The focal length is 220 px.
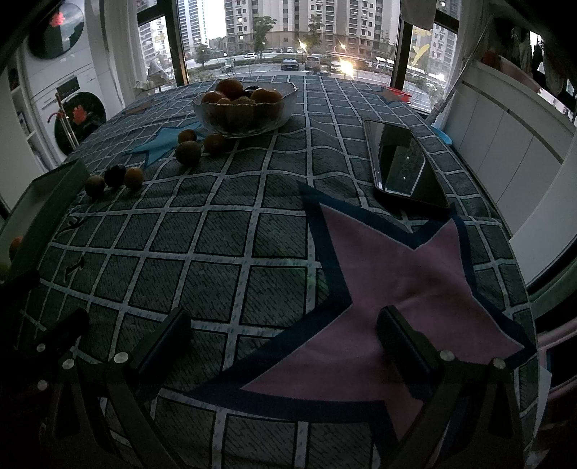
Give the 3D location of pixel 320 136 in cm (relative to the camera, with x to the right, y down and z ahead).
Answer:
(3.9, -11.7, 21.4)

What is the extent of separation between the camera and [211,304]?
11.8 cm

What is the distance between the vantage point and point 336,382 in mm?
91

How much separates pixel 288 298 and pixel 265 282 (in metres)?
0.02

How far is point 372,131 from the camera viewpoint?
23.1 centimetres

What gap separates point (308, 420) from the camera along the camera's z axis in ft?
0.27

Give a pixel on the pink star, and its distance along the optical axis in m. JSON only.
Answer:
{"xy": [407, 288], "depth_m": 0.119}

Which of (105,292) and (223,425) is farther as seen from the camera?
(105,292)

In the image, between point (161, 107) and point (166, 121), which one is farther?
point (161, 107)

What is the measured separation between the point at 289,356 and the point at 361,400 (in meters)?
0.04

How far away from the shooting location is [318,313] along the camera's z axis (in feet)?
0.38

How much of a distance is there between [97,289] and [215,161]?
15.9 centimetres

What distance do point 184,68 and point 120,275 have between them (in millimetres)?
1949

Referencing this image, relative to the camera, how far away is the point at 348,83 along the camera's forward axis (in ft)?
1.38

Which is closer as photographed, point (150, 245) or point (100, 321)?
point (100, 321)

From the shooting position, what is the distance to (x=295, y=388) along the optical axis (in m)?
0.09

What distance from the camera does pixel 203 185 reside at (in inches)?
7.01

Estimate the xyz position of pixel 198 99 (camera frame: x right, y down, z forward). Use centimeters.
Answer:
(-10.5, -18.0, 21.5)
